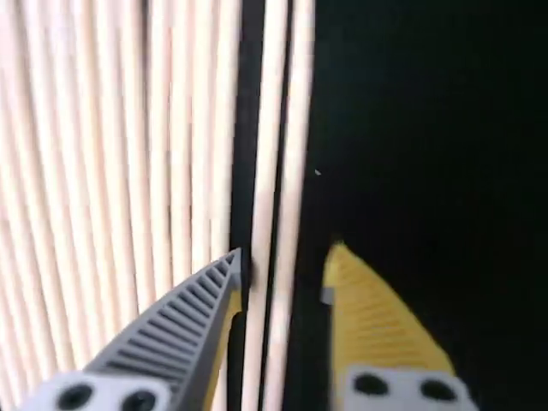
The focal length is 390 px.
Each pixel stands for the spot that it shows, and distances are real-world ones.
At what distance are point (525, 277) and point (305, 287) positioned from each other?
75 mm

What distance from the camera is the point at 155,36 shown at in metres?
0.12

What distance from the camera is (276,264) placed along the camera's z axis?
14.4cm

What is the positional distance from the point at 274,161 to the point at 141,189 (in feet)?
0.17

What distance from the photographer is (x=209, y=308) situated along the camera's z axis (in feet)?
0.34

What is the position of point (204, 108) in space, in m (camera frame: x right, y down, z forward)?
(-0.020, -0.031, 0.130)

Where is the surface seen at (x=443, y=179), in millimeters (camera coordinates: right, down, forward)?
(57, -7, 124)

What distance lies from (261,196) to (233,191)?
0.036 feet

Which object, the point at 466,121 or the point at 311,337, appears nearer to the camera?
the point at 466,121

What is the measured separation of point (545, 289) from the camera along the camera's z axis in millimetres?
133

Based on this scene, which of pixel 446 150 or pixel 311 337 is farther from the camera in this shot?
pixel 311 337

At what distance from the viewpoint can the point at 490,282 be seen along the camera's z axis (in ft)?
0.44

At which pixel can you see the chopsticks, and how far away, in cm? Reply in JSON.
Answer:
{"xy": [129, 171], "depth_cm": 14.2}

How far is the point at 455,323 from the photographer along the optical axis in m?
0.14

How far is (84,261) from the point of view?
159 mm

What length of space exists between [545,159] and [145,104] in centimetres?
13.0

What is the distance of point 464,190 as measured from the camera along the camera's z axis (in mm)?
125
